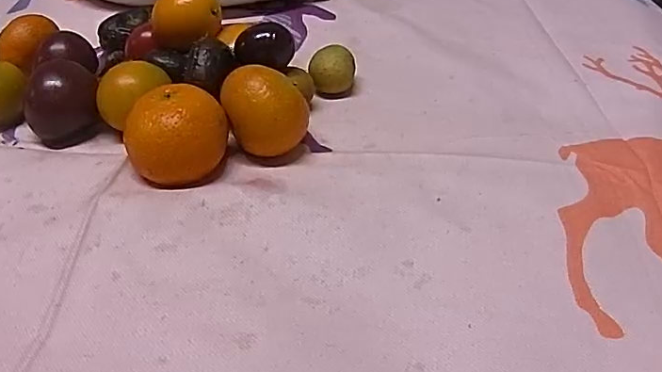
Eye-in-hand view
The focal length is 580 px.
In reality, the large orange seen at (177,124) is 45mm wide.
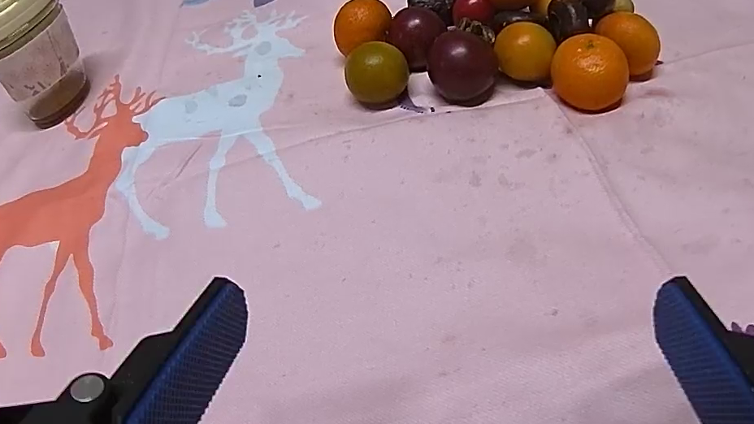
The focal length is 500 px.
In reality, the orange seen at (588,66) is 45mm wide.
